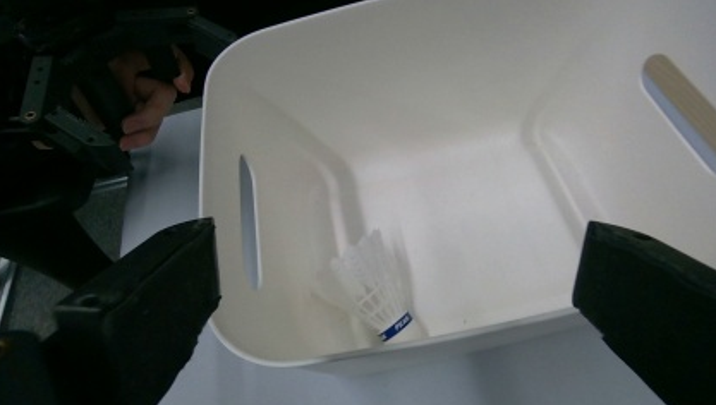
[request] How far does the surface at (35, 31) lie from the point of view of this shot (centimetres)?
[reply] Roughly 20.8 centimetres
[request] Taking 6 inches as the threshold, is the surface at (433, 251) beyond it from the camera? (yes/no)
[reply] Yes
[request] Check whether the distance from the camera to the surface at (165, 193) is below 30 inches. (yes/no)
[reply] Yes
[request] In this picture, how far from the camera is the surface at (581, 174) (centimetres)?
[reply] Roughly 29.2 centimetres
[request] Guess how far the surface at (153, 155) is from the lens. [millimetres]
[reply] Roughly 370 millimetres
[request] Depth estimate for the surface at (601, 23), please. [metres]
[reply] Roughly 0.240 metres
